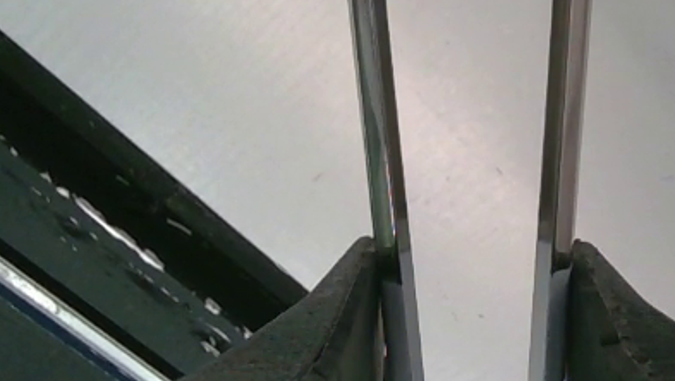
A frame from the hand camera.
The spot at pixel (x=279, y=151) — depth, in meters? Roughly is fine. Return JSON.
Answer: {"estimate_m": 0.26}
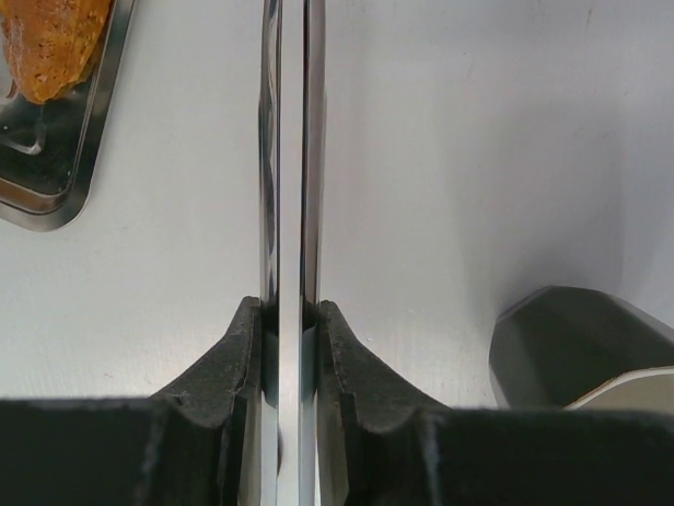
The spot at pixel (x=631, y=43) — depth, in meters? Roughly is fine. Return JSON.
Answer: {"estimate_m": 0.23}
